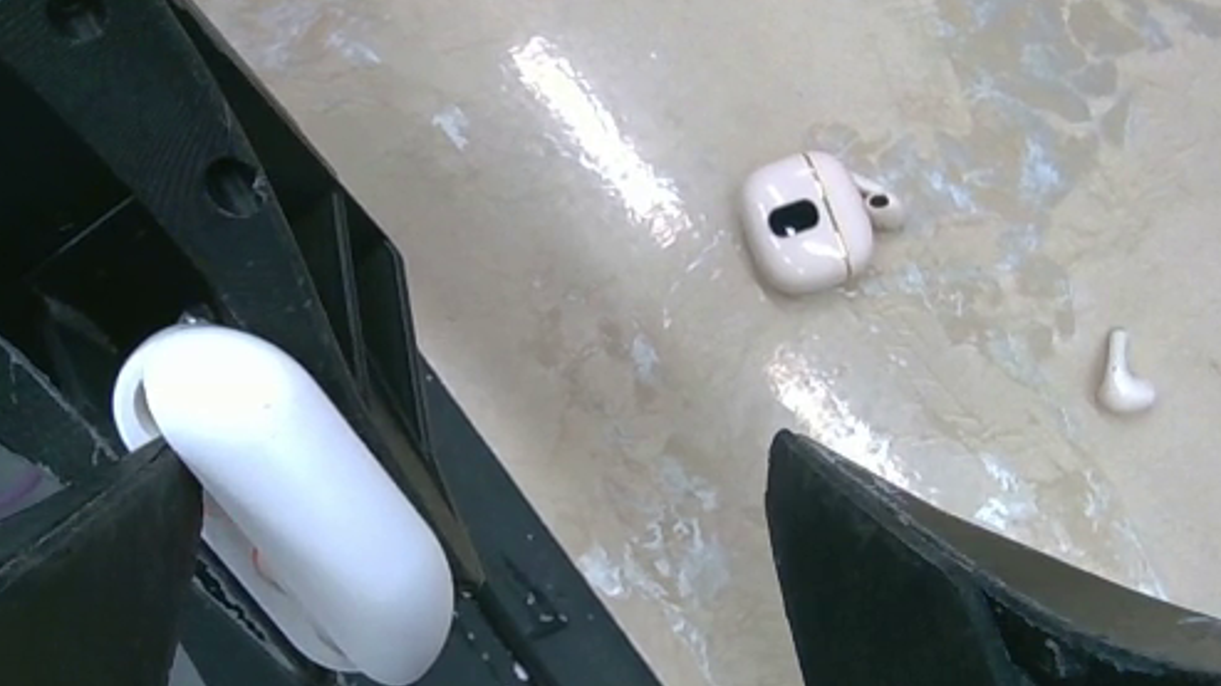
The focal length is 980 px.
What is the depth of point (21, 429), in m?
0.16
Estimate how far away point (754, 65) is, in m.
0.41
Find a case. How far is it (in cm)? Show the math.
Position in the image: (303, 528)
Endpoints: (157, 334), (428, 669)
Size in the image = √((428 - 157)² + (669 - 334)²) = 431 px
True size ≈ 6.7 cm
Depth = focal length · true size / size in the image = 980 · 6.7 / 431 = 15.2 cm
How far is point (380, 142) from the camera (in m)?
0.43
